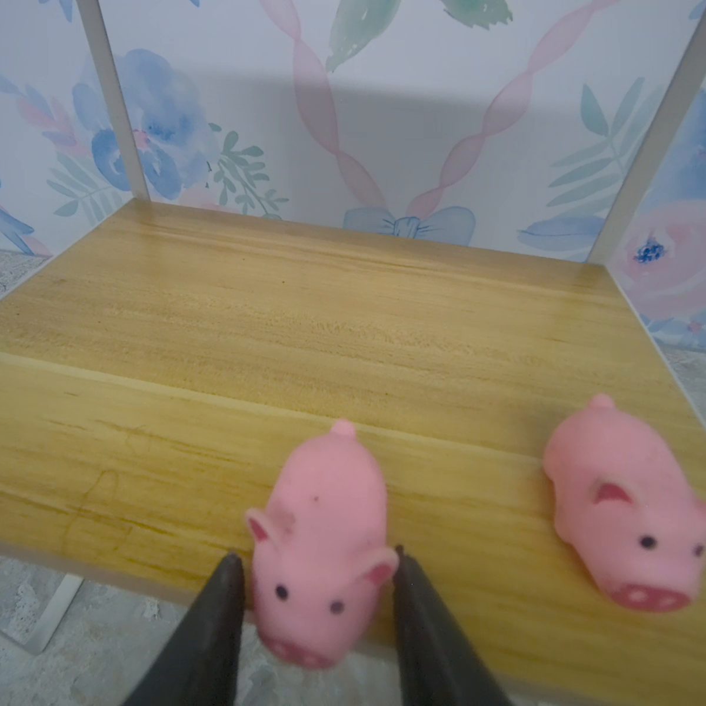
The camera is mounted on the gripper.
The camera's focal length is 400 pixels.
Operator: how far sideways is the small pink plastic pig @ (636, 523) from the tool tip
No need to be exact.
Robot: Right 7 centimetres.
Operator: Depth reading at the small pink plastic pig @ (636, 523)? No need to be exact.
Robot: 9 centimetres.
